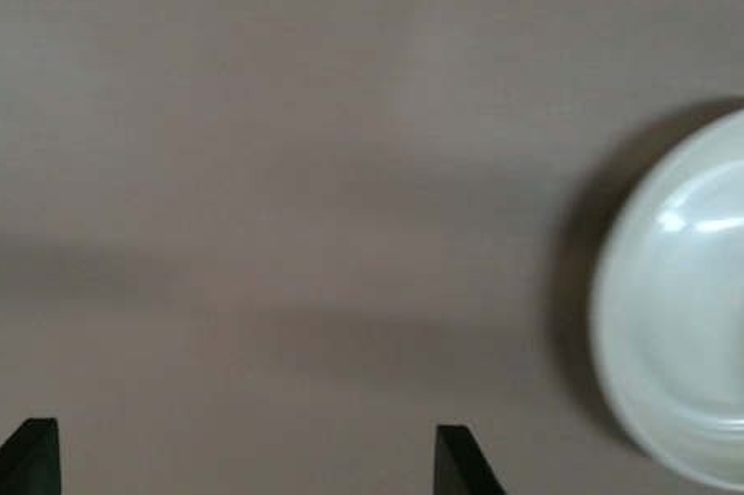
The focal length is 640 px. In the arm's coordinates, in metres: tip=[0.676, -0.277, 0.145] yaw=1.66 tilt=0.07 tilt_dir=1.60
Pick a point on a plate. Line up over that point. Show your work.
Plate: at (702, 277)
Where the gripper would land: (245, 313)
Offset right in the picture ≈ 0.228 m
Offset up in the picture ≈ 0.013 m
Picture right, in the arm's axes = (cos(yaw), sin(yaw)) = (cos(1.66), sin(1.66)) = (-0.089, 0.996)
Picture up, in the arm's axes = (-sin(yaw), cos(yaw)) = (-0.996, -0.089)
Move = offset right × picture right + offset up × picture up = 0.228 × (-0.089, 0.996) + 0.013 × (-0.996, -0.089) = (-0.033, 0.226) m
New position = tip + move = (0.676, -0.277) + (-0.033, 0.226) = (0.643, -0.051) m
Length of the move = √((-0.033)² + 0.226²) = 0.228 m
Lined up to begin with (within 0.02 m)? 0.228 ≥ 0.02, so no
